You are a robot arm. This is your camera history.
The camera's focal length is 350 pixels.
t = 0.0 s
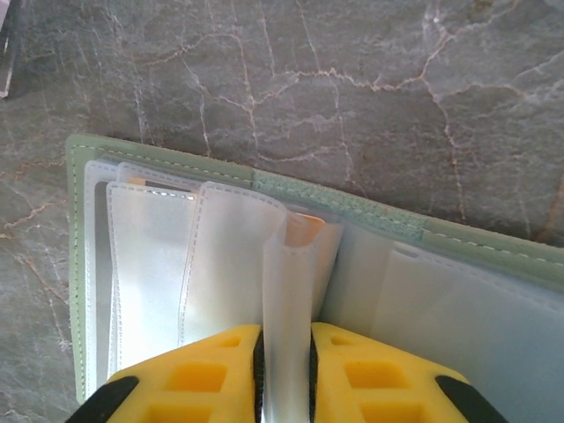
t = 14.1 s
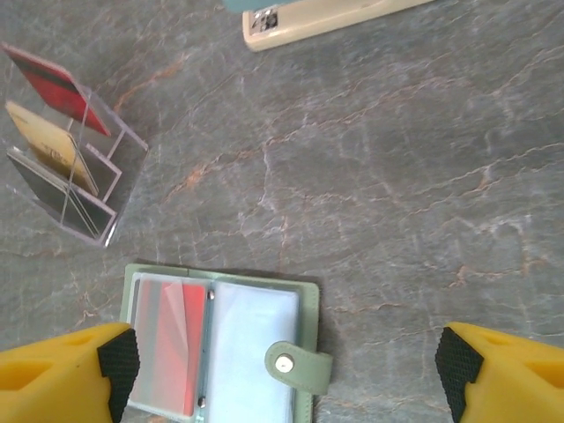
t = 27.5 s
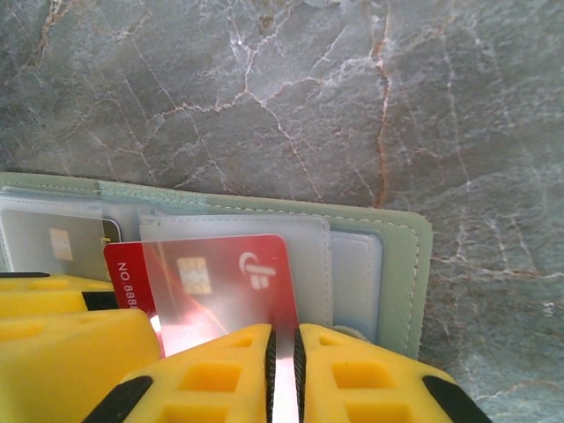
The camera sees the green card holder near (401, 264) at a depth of 0.08 meters.
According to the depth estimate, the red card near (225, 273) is 0.09 meters from the camera.
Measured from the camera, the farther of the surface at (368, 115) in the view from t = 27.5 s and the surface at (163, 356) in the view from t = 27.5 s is the surface at (163, 356) in the view from t = 27.5 s.
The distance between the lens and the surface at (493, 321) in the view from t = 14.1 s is 0.18 meters.
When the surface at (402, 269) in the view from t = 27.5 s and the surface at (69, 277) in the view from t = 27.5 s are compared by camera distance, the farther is the surface at (69, 277) in the view from t = 27.5 s.
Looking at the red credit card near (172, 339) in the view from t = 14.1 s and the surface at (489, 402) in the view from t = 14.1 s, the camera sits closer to the surface at (489, 402) in the view from t = 14.1 s.
